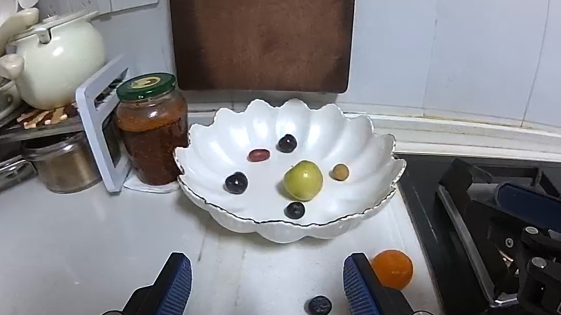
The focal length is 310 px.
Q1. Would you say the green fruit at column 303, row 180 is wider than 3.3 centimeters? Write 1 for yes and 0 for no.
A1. 1

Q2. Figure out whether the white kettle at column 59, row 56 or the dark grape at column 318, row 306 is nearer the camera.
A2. The dark grape.

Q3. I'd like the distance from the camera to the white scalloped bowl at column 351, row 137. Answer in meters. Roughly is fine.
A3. Roughly 0.46 meters.

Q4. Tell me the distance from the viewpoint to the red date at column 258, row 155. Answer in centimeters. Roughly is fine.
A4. Roughly 46 centimeters.

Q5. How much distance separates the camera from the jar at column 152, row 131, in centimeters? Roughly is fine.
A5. Roughly 38 centimeters.

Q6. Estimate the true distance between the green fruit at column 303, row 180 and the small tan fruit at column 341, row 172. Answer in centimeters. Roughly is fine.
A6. Roughly 8 centimeters.

